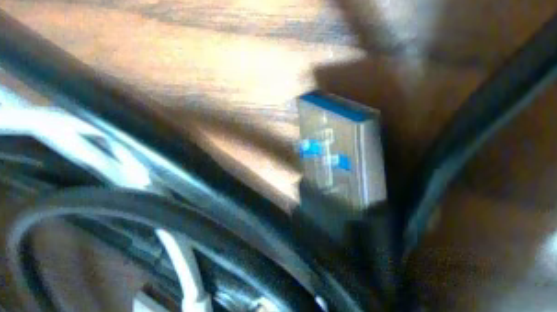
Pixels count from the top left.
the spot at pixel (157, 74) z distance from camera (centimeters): 9
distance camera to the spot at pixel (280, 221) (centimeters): 9
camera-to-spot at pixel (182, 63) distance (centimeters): 9
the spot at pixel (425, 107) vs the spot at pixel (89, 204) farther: spot at pixel (89, 204)
